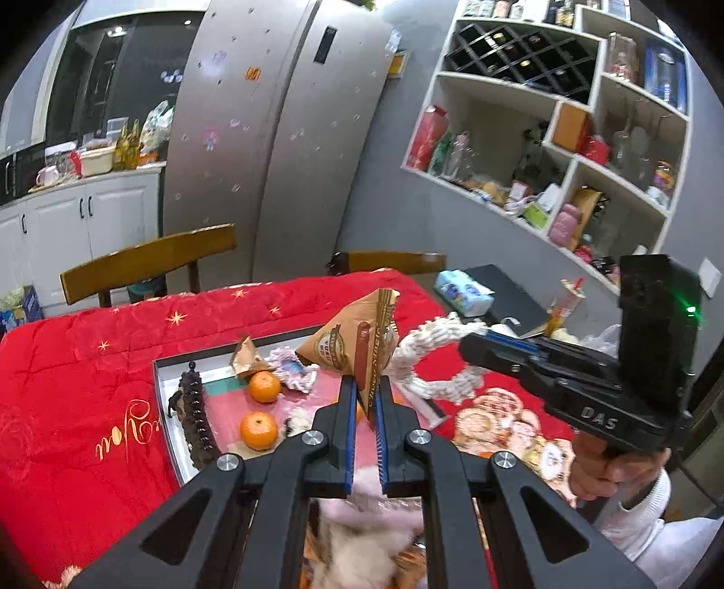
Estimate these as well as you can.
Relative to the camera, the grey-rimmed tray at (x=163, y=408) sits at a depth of 23 centimetres.
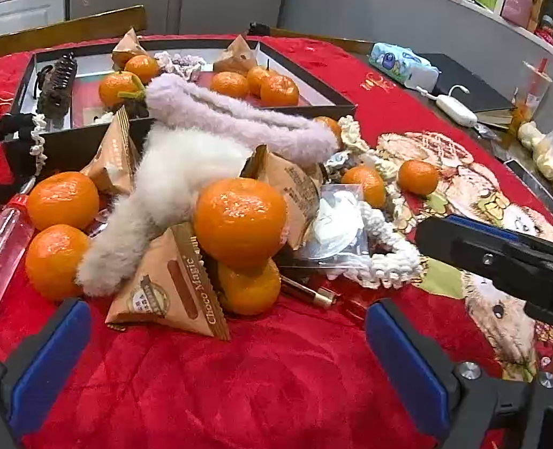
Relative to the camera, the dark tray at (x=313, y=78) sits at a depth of 35 centimetres.
